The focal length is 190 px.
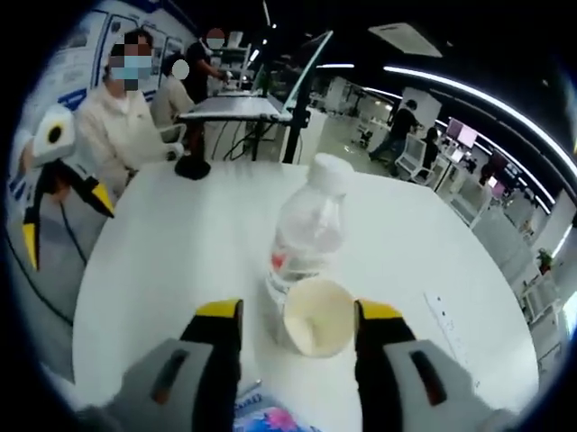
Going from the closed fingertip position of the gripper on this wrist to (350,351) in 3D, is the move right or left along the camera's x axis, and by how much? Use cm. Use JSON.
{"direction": "right", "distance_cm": 5.5}

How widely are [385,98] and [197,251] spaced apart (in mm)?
5540

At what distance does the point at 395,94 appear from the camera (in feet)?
12.225

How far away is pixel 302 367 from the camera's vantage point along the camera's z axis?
162 millimetres

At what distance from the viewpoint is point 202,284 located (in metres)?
0.211

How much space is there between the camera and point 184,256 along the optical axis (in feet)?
0.767

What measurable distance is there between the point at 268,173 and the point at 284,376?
0.433 metres

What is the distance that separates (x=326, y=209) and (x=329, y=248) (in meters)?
0.037

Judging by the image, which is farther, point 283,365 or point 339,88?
point 339,88

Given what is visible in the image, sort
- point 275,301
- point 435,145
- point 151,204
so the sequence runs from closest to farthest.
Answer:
1. point 275,301
2. point 151,204
3. point 435,145

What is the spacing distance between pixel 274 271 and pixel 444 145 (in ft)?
12.559

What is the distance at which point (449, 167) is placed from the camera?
8.174ft

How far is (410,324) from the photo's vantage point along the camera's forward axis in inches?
8.80

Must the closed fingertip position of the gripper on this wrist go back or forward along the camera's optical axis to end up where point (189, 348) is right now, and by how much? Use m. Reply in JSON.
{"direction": "back", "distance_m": 0.071}

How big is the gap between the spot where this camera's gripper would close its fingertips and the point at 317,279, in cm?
4.1

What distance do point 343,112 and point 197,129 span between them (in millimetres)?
4267

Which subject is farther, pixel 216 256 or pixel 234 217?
pixel 234 217

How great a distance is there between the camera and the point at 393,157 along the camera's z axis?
307.2 cm

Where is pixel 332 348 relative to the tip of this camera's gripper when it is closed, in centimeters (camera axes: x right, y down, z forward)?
(1.7, 4.7, -0.7)

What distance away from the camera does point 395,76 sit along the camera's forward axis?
3.408 meters

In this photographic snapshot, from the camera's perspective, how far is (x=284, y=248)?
0.533ft

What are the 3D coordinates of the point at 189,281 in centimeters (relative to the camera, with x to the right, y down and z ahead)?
(-13.9, 8.1, 20.9)

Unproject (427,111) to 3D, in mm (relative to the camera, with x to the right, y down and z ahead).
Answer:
(3392, -2798, 3404)

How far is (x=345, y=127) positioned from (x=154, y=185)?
5.118m

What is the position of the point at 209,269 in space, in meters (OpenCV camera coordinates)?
(-0.118, 0.069, 0.232)

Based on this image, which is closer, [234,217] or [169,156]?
[234,217]

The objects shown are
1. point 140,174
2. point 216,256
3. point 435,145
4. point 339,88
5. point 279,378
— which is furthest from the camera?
point 339,88
